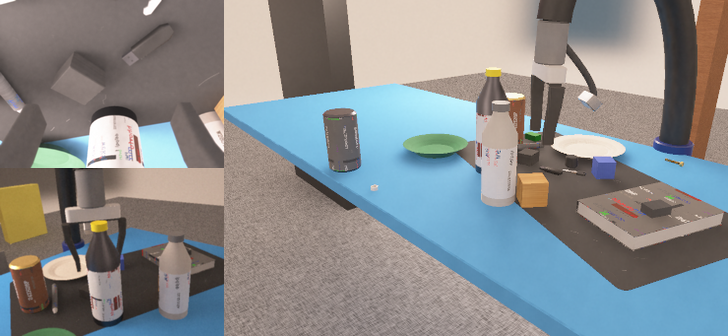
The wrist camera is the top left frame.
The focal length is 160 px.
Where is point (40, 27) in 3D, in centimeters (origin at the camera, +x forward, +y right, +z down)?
(13.5, -6.1, -4.8)

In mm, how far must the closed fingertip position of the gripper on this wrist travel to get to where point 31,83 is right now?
116

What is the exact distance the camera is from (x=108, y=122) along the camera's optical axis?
0.625ft

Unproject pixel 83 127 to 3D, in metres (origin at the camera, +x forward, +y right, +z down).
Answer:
(0.241, -0.043, 0.066)

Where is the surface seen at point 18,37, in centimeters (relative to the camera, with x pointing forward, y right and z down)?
(14.1, -8.3, -4.1)

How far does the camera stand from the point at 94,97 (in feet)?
0.64

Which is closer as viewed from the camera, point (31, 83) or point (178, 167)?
point (31, 83)

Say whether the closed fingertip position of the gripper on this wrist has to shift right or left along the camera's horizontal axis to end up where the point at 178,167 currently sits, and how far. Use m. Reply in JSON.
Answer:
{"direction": "right", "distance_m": 0.153}

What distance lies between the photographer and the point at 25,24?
13.3 centimetres

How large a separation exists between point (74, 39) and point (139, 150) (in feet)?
0.45

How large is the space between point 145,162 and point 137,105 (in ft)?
0.64

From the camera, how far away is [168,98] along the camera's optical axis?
0.20 meters

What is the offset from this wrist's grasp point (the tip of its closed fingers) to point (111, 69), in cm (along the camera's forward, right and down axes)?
(5.8, 0.2, -3.6)

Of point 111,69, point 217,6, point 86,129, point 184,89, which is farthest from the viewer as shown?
point 86,129

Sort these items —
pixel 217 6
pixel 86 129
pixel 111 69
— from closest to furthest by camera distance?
pixel 217 6, pixel 111 69, pixel 86 129

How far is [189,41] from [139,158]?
0.13 m

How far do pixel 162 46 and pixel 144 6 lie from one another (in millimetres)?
42

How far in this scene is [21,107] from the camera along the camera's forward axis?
0.19m

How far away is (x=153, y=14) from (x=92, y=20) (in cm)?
5.0

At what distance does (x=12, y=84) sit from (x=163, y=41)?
0.17m

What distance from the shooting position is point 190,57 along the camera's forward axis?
6.21 inches

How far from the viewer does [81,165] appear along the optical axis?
294mm

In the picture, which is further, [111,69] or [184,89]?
[184,89]

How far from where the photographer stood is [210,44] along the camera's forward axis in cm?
14.8

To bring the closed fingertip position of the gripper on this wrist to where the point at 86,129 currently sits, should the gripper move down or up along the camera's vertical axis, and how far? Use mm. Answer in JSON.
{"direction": "down", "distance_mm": 50}

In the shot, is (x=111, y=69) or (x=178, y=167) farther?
(x=178, y=167)

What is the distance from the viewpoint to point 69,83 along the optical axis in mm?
145
